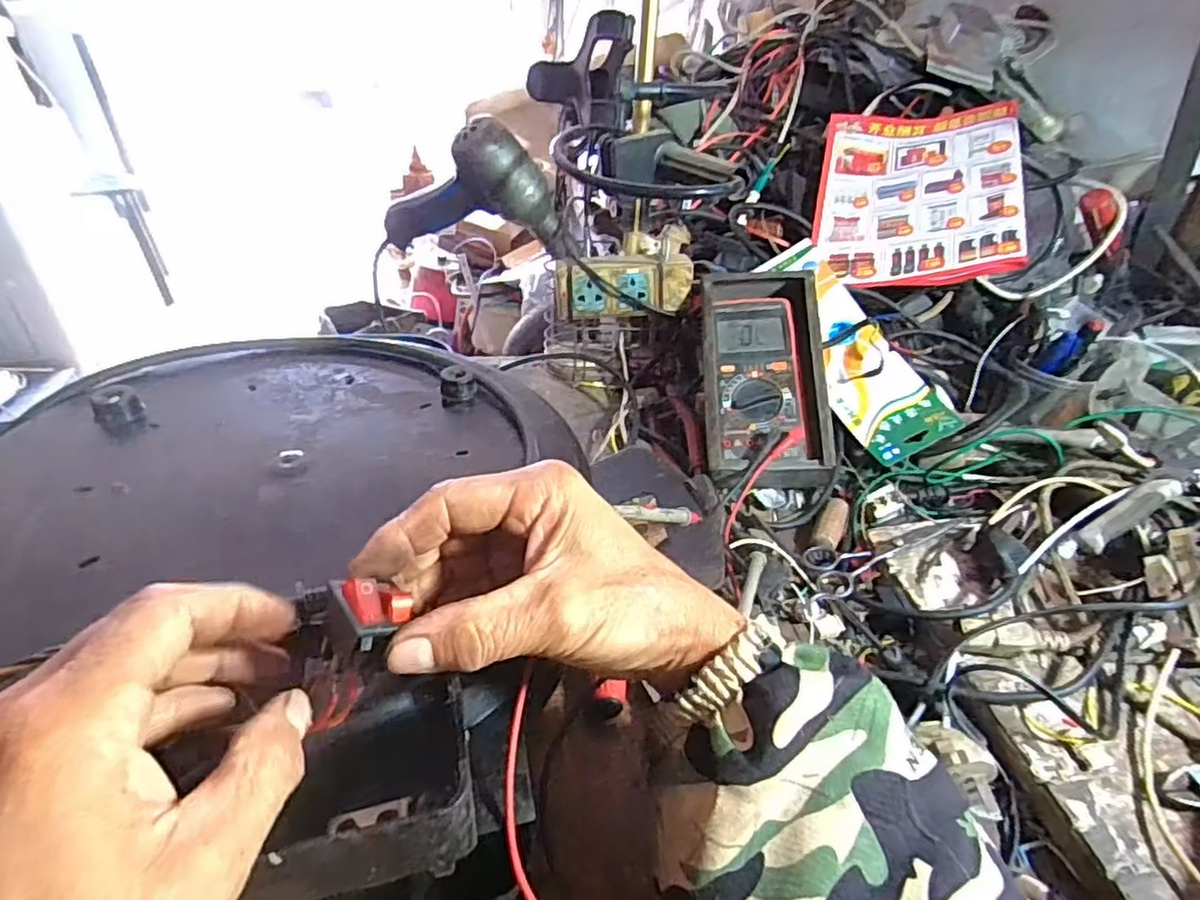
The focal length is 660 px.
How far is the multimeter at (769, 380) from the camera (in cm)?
61.6
